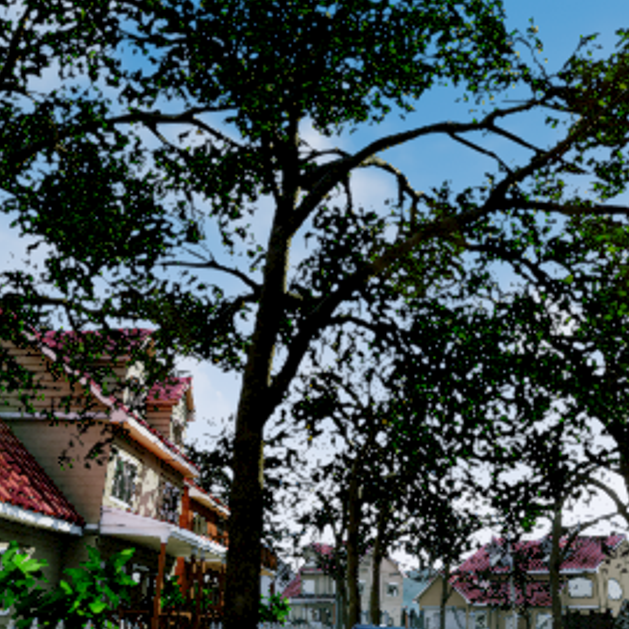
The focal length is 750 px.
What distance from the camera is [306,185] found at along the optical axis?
1070 cm

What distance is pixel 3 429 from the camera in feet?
66.6

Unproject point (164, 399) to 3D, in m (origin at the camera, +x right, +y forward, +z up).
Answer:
(-5.42, 26.57, -3.00)

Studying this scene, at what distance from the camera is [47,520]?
17.8 m

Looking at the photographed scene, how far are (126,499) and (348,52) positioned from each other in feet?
57.3

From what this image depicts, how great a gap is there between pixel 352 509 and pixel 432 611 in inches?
1676

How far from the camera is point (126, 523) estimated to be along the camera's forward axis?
19908mm

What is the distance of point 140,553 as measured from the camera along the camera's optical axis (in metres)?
23.3

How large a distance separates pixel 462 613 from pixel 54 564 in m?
56.3

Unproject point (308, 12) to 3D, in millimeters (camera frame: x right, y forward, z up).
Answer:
(-83, 8385, 3448)

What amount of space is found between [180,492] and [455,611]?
4329 cm

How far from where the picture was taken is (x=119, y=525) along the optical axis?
65.5 ft

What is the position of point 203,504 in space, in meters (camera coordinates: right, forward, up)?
(-5.74, 38.27, -9.64)

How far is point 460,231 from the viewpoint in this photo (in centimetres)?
1655

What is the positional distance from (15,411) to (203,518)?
19.2 m

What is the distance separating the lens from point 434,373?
1004 cm

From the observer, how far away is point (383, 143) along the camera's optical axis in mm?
10569
